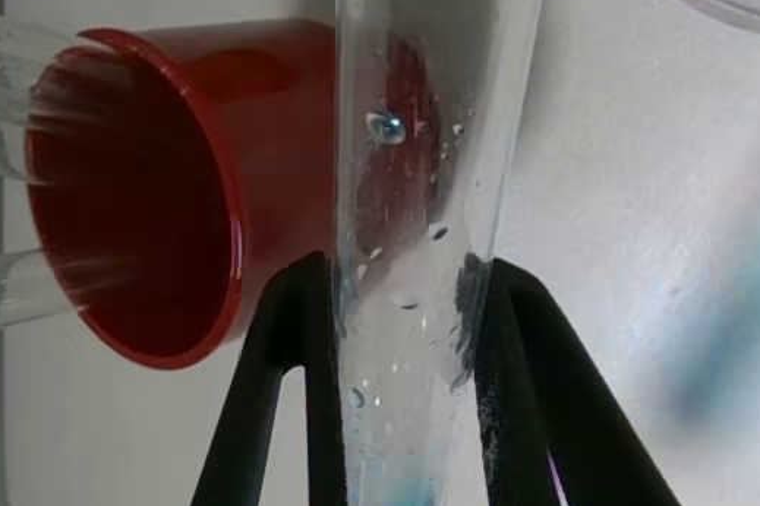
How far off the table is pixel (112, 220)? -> ~7.6 centimetres
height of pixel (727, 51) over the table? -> ~0.0 centimetres
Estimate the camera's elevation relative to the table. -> ~22.4 centimetres
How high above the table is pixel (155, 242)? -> ~6.6 centimetres
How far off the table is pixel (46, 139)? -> ~8.9 centimetres
